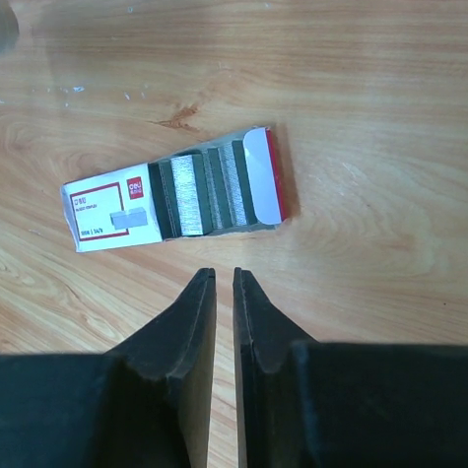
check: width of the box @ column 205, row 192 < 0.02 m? no
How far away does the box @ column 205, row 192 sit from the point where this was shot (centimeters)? The depth is 18.5 cm.
